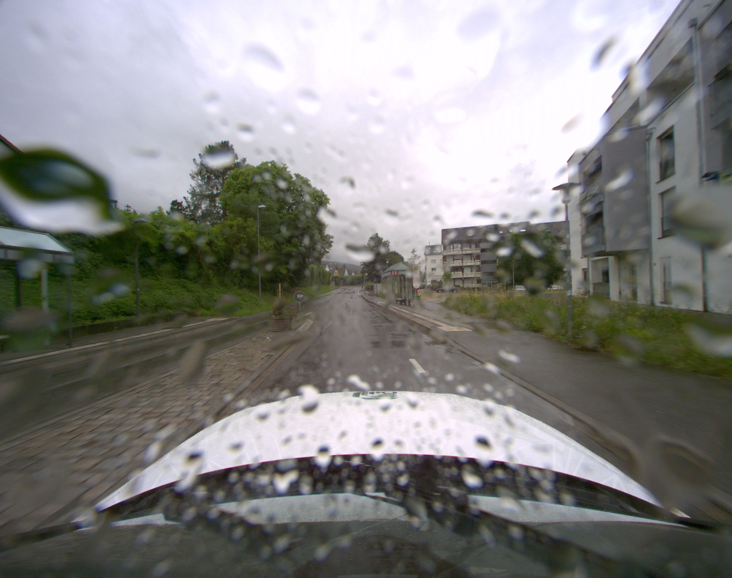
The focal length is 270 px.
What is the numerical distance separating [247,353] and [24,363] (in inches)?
181

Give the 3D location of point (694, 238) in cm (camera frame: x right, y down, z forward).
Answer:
(1441, -217, 1222)

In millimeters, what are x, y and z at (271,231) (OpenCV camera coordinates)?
(-9217, -5132, 25383)

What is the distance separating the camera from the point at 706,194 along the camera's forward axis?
30.2ft

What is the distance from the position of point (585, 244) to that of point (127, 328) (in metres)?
26.5

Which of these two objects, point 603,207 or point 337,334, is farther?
point 603,207

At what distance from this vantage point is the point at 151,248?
48.3 ft

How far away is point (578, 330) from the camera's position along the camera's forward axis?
23.5 feet

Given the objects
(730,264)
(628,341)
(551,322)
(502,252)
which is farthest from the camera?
(502,252)

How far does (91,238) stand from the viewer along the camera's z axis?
11.8m

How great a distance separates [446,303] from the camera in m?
20.0

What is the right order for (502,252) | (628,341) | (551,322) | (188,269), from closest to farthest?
(628,341)
(551,322)
(188,269)
(502,252)

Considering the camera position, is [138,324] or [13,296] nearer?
[13,296]

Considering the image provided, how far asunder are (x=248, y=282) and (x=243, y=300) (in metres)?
6.06

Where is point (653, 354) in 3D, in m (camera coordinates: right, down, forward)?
(5.67, 1.33, 5.49)

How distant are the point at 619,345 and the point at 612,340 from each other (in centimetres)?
16

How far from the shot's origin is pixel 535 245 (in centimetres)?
5339

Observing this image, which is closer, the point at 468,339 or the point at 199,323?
the point at 468,339

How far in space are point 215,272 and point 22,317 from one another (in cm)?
1427

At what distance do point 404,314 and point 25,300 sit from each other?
43.8ft

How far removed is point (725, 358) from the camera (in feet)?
15.5

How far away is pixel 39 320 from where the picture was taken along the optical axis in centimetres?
874

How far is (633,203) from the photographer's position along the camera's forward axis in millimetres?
15419
